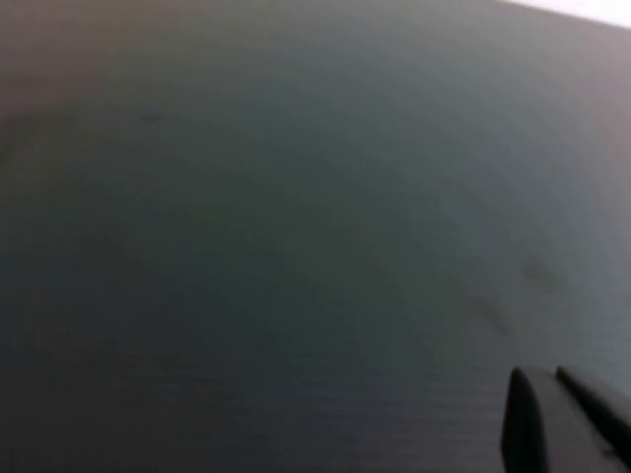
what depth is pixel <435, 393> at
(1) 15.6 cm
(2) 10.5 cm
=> 1
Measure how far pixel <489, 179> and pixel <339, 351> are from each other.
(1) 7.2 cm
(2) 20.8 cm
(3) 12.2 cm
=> 3
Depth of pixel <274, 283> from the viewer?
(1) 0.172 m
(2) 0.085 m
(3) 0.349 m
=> 1
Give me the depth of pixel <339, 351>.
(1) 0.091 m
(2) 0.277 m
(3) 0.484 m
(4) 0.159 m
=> 4
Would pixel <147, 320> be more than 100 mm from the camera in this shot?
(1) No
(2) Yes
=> 2
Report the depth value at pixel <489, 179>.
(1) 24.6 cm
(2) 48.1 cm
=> 1
